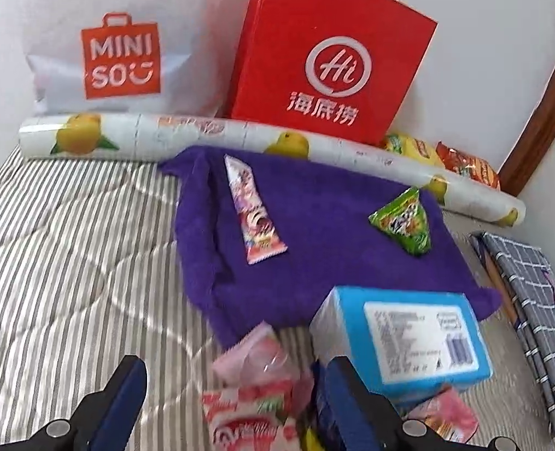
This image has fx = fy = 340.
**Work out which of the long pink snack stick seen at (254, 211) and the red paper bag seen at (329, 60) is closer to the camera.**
long pink snack stick

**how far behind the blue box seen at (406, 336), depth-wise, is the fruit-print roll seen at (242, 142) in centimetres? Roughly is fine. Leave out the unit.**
15

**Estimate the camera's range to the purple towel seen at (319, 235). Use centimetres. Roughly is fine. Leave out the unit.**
37

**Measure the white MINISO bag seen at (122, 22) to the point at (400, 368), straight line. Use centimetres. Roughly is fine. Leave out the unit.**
41

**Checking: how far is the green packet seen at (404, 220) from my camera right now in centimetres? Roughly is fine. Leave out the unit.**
39

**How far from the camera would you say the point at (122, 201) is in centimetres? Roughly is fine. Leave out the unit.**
33

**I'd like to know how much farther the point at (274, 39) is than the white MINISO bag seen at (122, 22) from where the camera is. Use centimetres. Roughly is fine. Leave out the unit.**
8

